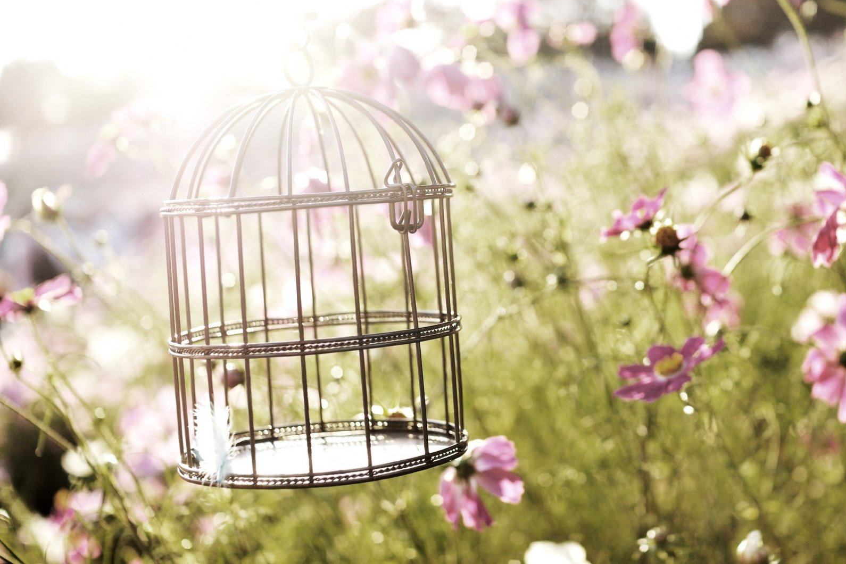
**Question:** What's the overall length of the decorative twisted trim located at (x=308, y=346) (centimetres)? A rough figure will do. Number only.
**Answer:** 14

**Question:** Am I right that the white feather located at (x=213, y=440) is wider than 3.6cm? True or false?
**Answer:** False.

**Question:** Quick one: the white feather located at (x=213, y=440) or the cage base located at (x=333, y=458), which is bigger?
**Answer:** cage base

